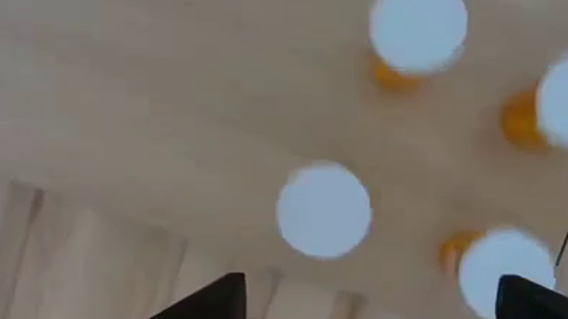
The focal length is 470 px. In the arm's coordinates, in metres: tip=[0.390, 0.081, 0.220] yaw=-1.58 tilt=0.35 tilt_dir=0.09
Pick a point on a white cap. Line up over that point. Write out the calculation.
White cap: pixel (417, 10)
Where the gripper would land: (366, 249)
Offset right in the image ≈ 0.023 m
Offset up in the image ≈ 0.115 m
Image right, in the arm's axes = (cos(yaw), sin(yaw)) = (cos(-1.58), sin(-1.58)) = (-0.009, -1.000)
Image up, in the arm's axes = (-sin(yaw), cos(yaw)) = (1.000, -0.009)
Move = offset right × image right + offset up × image up = 0.023 × (-0.009, -1.000) + 0.115 × (1.000, -0.009) = (0.115, -0.024) m
Goal = tip + move = (0.390, 0.081) + (0.115, -0.024) = (0.505, 0.057) m
Distance to move = √(0.115² + (-0.024)²) = 0.117 m
Lined up already (within 0.02 m)? 0.117 ≥ 0.02, so no
